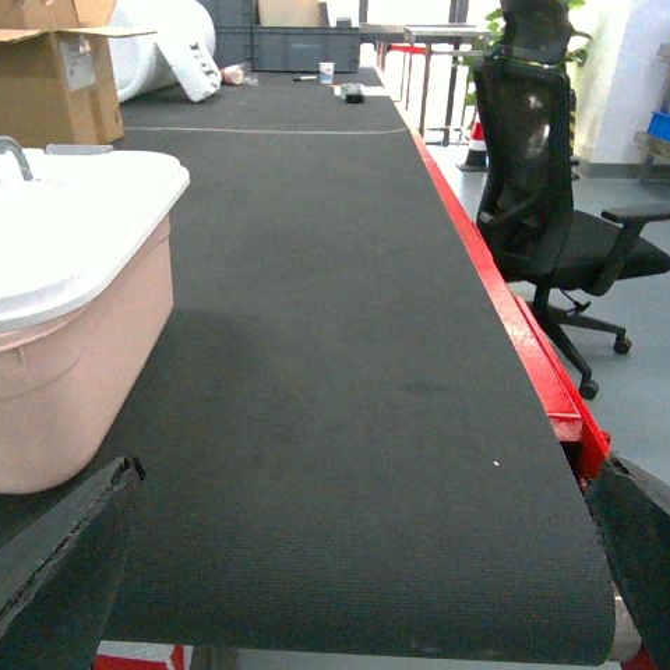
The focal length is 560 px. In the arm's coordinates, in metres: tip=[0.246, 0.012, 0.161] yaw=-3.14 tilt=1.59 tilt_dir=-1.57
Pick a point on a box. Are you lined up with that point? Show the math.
Box: at (10, 378)
Where the gripper would land if it went straight down: below the picture
Error right in the picture ≈ -0.177 m
Error up in the picture ≈ 0.180 m
Picture right, in the arm's axes = (cos(yaw), sin(yaw)) = (cos(-3.14), sin(-3.14)) = (-1.000, -0.002)
Picture up, in the arm's axes = (-sin(yaw), cos(yaw)) = (0.002, -1.000)
Move = error right × picture right + error up × picture up = -0.177 × (-1.000, -0.002) + 0.180 × (0.002, -1.000) = (0.177, -0.180) m
New position = tip + move = (0.246, 0.012) + (0.177, -0.180) = (0.423, -0.168) m
Length of the move = √(0.177² + (-0.180)²) = 0.252 m
Lined up (within 0.02 m)? 0.252 ≥ 0.02, so no
